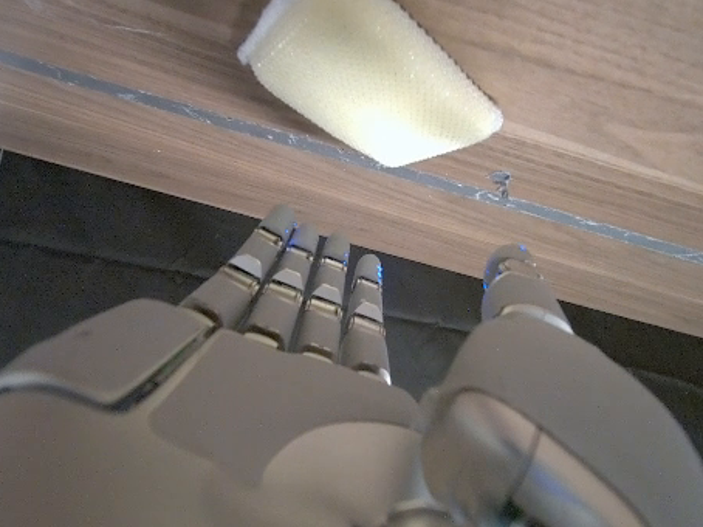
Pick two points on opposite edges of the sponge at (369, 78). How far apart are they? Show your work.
Actual span: about 6.5 cm
Endpoints: (321, 126), (420, 28)
Span in the image = sqrt((420 - 321)^2 + (126 - 28)^2) = 139 px
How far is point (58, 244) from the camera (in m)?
0.480
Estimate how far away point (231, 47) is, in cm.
16.8
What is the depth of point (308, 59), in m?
0.138
